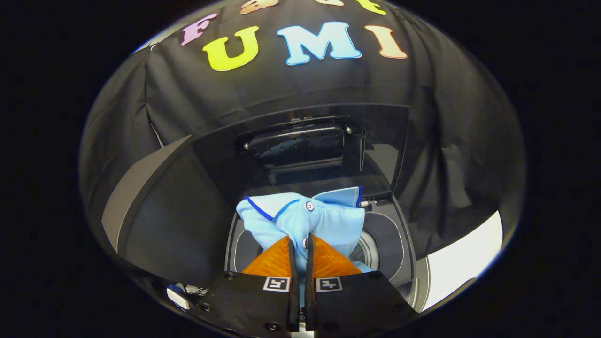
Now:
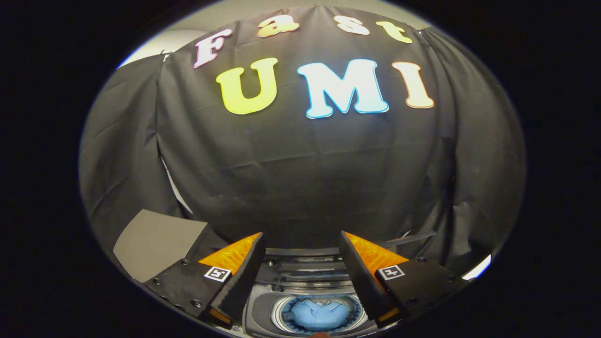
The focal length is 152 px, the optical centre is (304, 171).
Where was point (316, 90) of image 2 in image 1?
[294, 44]
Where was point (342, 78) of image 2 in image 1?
[317, 35]
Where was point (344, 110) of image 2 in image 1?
[321, 56]
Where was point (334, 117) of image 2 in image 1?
[311, 62]
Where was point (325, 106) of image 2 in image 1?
[303, 55]
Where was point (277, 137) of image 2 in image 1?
[260, 84]
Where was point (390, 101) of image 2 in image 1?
[362, 50]
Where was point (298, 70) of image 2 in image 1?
[278, 32]
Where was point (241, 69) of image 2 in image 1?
[225, 38]
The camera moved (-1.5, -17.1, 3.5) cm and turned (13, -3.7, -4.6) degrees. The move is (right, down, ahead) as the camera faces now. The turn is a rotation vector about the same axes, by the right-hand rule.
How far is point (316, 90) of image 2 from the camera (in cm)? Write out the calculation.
Same point in image 1: (294, 44)
Lens distortion: too large to triangulate
Depth: about 53.1 cm
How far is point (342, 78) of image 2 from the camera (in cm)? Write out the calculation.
Same point in image 1: (317, 35)
Lens distortion: too large to triangulate
Depth: about 48.6 cm
